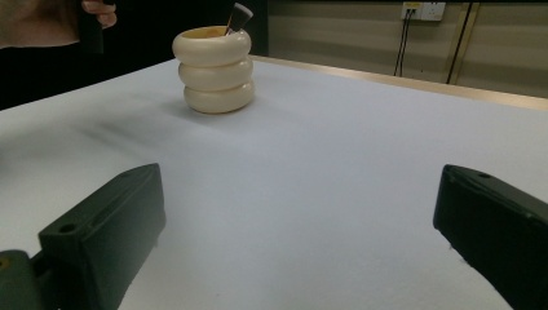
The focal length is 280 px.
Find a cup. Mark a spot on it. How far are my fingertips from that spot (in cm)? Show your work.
Where the fingertips would meet: at (296, 170), depth ~ 11.2 cm
Cup: at (212, 53), depth ~ 33.5 cm
Forward = object depth - fingertip depth = 33.5 - 11.2 = 22.3 cm
Right of the fingertips ~ -8.2 cm
Down from the fingertips ~ -12.7 cm
Straight-line distance = sqrt(forward**2 + right**2 + down**2) = sqrt(22.3**2 + (-8.2)**2 + (-12.7)**2) = 26.9 cm
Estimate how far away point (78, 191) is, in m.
0.263
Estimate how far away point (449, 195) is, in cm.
8.2
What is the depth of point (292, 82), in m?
0.470
